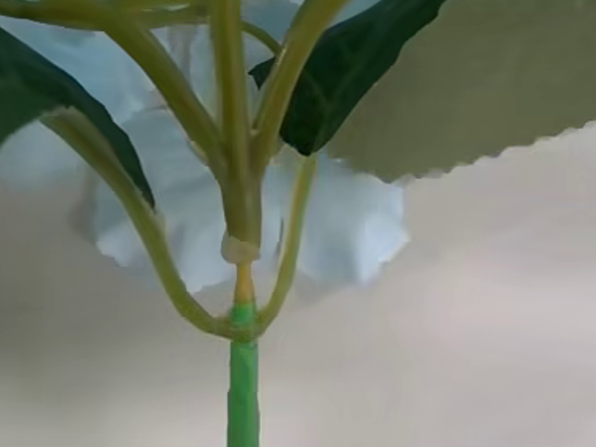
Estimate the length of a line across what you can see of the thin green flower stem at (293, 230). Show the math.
Physical size: about 3.7 cm
Endpoints: (267, 328), (313, 157)
Apparent size = sqrt((313 - 267)^2 + (328 - 157)^2) = 177 px
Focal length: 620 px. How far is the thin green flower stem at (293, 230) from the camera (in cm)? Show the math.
Depth = focal length * physical size / apparent size = 620 * 3.7 / 177 = 13.0 cm
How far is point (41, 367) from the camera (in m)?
0.13
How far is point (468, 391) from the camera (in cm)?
13.7
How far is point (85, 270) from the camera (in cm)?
12.6
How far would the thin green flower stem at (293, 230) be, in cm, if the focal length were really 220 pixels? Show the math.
Depth = focal length * physical size / apparent size = 220 * 3.7 / 177 = 4.6 cm
